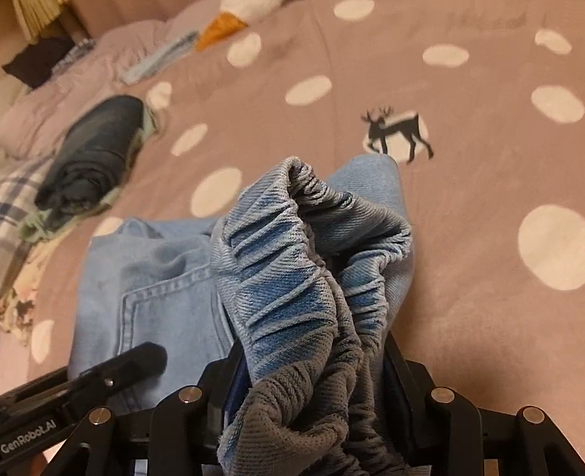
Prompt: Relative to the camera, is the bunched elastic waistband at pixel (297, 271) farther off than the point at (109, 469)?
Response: Yes.

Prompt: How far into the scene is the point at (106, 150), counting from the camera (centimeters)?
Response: About 44.5 centimeters.

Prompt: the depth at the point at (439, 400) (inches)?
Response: About 2.7 inches.

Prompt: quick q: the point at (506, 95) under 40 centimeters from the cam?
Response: Yes.

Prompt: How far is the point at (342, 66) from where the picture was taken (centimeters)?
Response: About 42.2 centimeters.

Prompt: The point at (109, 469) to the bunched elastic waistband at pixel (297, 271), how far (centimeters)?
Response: About 7.3 centimeters.

